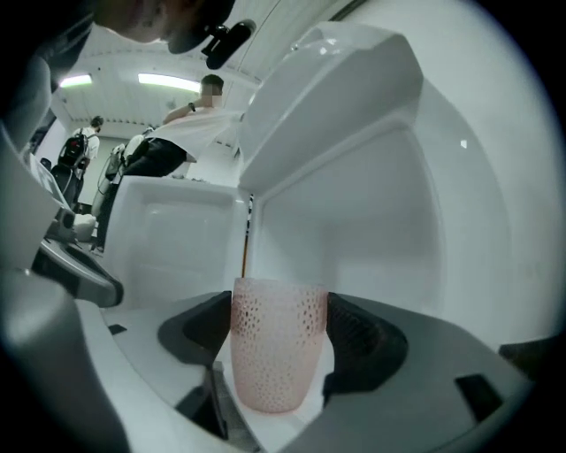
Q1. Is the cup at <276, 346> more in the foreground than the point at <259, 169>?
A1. Yes.

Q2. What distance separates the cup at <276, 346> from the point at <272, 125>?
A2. Roughly 7.7 inches.

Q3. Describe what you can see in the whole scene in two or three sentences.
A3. A pale pink, cup-like container with a speckled or perforated pattern is between the dark fingertips of the gripper. Beyond it are glossy white tray-like or bin-like surfaces. People are visible in the background at the upper left, in a bright room with ceiling lights.

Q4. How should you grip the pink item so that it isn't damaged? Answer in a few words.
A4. Gently, without squeezing its sides hard.

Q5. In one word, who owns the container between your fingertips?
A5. Unknown

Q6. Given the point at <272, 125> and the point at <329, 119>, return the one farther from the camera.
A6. The point at <272, 125>.

